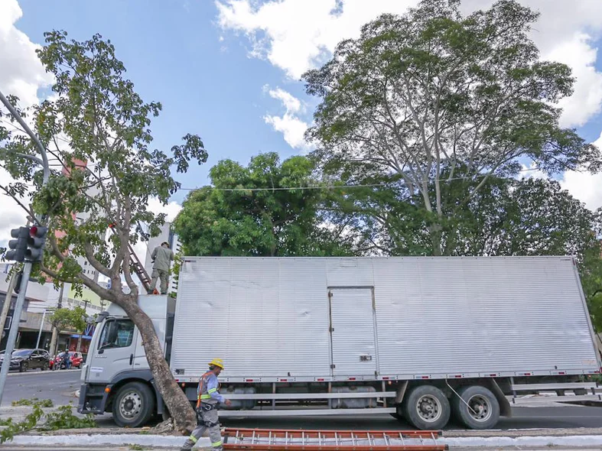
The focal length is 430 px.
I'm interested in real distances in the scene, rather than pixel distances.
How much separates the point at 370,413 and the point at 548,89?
1662 cm

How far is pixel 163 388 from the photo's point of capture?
8607 millimetres

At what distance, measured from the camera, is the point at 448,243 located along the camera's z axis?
60.1 ft

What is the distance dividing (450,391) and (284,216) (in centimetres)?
1012

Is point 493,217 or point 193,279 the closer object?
point 193,279

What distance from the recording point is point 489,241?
20.2 m

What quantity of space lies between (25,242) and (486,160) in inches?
738

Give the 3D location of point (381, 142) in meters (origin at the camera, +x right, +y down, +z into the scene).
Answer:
(4.09, -4.22, 21.71)

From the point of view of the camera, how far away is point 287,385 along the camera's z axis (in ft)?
31.4

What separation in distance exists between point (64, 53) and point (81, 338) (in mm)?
46916

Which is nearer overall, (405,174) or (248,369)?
(248,369)

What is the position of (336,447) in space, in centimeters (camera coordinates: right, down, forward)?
(61, 381, 733)

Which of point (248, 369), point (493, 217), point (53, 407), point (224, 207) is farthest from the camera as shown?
point (493, 217)

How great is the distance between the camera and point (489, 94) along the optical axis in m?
19.5

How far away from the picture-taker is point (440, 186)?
2126 cm

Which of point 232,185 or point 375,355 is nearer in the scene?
point 375,355

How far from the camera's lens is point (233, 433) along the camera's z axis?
780 cm

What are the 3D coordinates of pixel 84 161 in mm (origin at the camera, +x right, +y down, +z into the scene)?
(-5318, -1571, 10587)

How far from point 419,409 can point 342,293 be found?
307 cm

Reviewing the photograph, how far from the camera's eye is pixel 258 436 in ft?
25.7

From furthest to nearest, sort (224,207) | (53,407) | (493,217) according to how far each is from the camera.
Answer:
(493,217)
(224,207)
(53,407)

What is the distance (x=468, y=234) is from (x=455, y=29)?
8704 millimetres

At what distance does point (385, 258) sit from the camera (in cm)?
1023
